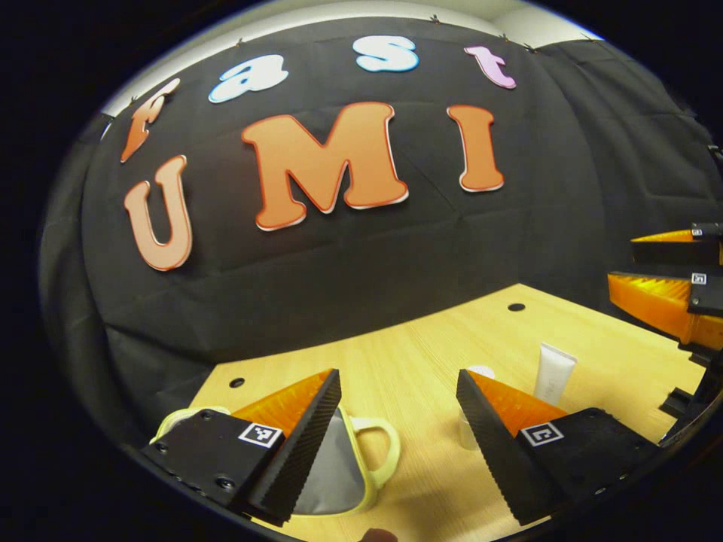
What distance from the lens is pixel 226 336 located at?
63.9 centimetres

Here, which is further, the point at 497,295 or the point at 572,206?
the point at 497,295

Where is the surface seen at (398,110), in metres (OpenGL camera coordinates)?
(0.076, 0.481, -0.497)

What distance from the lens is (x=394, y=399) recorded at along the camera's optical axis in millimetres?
417

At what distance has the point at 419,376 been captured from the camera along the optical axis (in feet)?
1.534

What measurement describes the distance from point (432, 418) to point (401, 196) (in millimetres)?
569

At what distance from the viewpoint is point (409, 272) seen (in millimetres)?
660

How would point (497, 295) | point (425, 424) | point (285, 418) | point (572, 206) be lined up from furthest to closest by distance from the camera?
point (497, 295)
point (572, 206)
point (425, 424)
point (285, 418)

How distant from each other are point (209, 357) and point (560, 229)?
3.842ft

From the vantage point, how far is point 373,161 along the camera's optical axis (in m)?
0.541

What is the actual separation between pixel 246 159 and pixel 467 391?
636mm

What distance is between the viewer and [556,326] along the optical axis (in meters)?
0.436

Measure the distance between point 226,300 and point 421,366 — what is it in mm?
547

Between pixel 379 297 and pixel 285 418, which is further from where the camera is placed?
pixel 379 297

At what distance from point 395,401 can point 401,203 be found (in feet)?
1.726

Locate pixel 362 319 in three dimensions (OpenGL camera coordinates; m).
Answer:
(0.001, -0.162, -0.698)

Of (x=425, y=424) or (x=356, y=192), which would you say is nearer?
(x=425, y=424)

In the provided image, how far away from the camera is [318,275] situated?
628 millimetres

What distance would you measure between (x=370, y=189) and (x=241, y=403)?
70.0 cm

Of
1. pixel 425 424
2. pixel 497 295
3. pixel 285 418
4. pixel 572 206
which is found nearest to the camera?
pixel 285 418

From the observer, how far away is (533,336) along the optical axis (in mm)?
443

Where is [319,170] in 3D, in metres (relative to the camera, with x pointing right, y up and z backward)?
(-0.107, 0.272, -0.529)

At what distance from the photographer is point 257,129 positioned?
459mm
